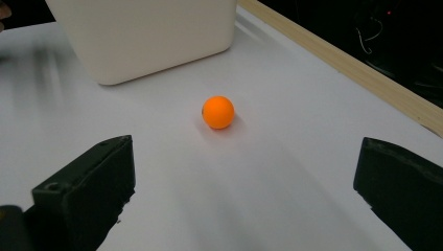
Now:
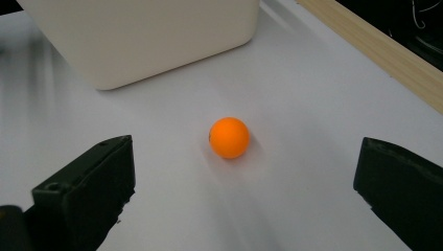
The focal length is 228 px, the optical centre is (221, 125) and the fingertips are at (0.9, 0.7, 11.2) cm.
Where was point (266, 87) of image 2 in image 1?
[245, 81]
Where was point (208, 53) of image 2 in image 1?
[196, 56]
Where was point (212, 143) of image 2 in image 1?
[205, 116]
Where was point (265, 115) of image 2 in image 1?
[245, 100]
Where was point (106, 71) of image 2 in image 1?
[112, 66]
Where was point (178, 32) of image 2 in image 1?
[173, 36]
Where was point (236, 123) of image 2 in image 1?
[223, 99]
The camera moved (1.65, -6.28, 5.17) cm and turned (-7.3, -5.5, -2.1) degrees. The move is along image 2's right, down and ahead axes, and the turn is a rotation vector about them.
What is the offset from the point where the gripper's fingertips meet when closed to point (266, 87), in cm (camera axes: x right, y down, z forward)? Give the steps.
In image 1: (245, 81)
Lens distortion: small
Corrected for the turn = (245, 81) rotated by (7.3, 5.5, 2.1) degrees = (271, 50)
Parallax in y = 50 - 87 = -37 px
Pixels from centre = 50 - 125 = -75 px
Depth = (focal length * move down - pixels from centre * move ahead) / parallax = (228 * (-6.28) - (-75) * 5.17) / (-37) = (-1431.84 - (-387.75)) / (-37) = -1044.09 / (-37) = 28.2 cm
Right of the camera ≈ 5.7 cm
Down from the camera ≈ -4.7 cm
Offset = (right, down, depth) - fingertips = (5.7, -4.7, 28.2) - (0.9, 0.7, 11.2) = (4.8, -5.4, 17.0) cm
Is that point where the fingertips would close? no
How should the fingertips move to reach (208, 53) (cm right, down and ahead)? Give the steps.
In image 1: (196, 56)
Lens distortion: small
Corrected for the turn = (196, 56) rotated by (7.3, 5.5, 2.1) degrees = (221, 23)
Parallax in y = 23 - 53 = -30 px
Pixels from centre = 23 - 125 = -102 px
Depth = (focal length * move down - pixels from centre * move ahead) / parallax = (228 * (-6.28) - (-102) * 5.17) / (-30) = (-1431.84 - (-527.34)) / (-30) = -904.5 / (-30) = 30.1 cm
Right of the camera = (x - centre x) * depth / focal length = (208 - 221) * 30.1 / 228 = -1.7 cm
Down from the camera = (y - centre y) * depth / focal length = (53 - 125) * 30.1 / 228 = -9.5 cm
Offset = (right, down, depth) - fingertips = (-1.7, -9.5, 30.1) - (0.9, 0.7, 11.2) = (-2.6, -10.2, 18.9) cm
Is that point where the fingertips would close? no
